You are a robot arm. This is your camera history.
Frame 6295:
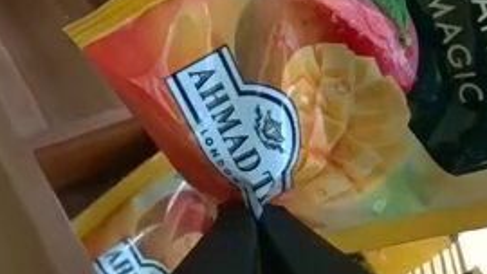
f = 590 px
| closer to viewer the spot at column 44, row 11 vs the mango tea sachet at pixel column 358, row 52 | the mango tea sachet at pixel column 358, row 52 |
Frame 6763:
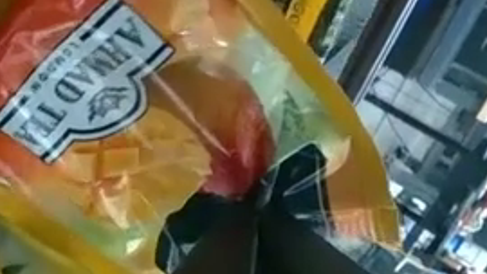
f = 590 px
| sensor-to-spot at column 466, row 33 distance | 262.7 centimetres |
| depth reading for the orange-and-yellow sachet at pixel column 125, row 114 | 9.6 centimetres |
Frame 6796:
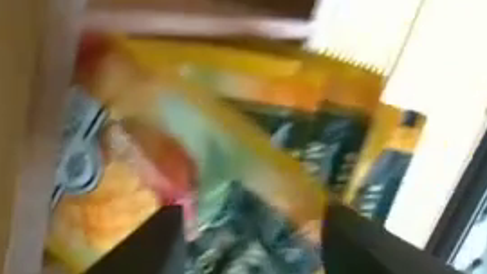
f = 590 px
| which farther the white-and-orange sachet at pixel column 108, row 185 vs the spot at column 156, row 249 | the white-and-orange sachet at pixel column 108, row 185 |
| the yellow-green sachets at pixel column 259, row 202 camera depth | 11.0 centimetres |
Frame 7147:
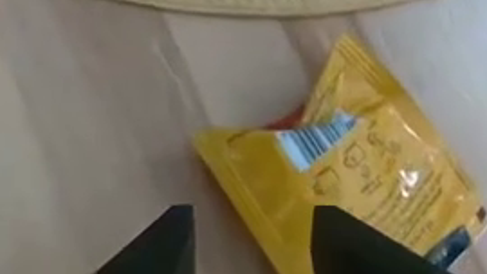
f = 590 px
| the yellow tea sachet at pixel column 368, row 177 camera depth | 15.0 centimetres |
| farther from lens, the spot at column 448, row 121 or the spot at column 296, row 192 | the spot at column 448, row 121 |
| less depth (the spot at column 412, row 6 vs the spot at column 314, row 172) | the spot at column 314, row 172 |
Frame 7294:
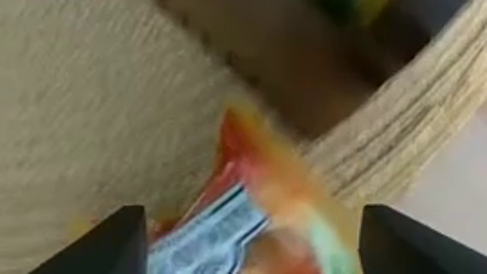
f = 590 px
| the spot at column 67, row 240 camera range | 13.9 centimetres |
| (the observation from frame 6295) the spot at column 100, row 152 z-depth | 15.6 centimetres |
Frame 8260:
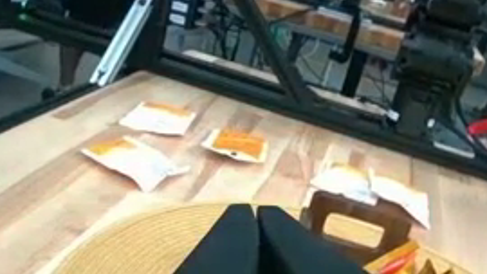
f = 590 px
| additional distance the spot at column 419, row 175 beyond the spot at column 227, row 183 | 13.8 centimetres |
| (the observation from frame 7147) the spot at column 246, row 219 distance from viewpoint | 14.5 centimetres |
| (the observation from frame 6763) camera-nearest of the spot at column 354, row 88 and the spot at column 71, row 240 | the spot at column 71, row 240 |
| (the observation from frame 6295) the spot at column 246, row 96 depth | 11.0 centimetres |
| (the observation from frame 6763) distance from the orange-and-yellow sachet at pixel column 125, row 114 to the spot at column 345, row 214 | 4.1 centimetres |
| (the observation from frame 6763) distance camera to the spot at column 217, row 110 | 9.7 centimetres |
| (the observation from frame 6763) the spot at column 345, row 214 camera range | 10.2 centimetres |
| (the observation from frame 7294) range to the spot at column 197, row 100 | 14.5 centimetres |
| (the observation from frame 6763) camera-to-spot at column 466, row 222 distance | 326.5 centimetres |
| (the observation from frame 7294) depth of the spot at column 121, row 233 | 8.9 centimetres |
